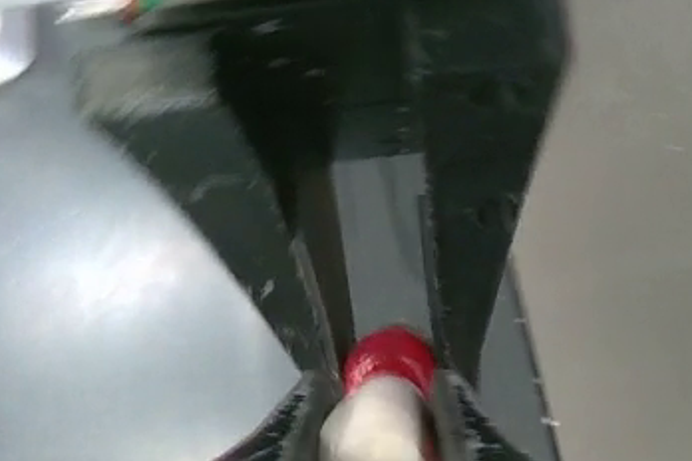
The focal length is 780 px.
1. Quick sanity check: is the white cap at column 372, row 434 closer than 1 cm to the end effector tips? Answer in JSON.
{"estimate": false}
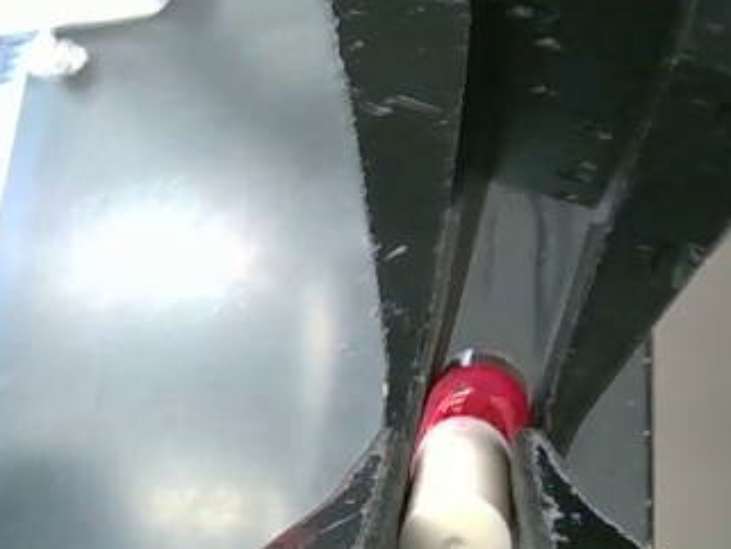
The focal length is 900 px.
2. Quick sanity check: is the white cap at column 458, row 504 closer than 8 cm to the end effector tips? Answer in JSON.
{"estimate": true}
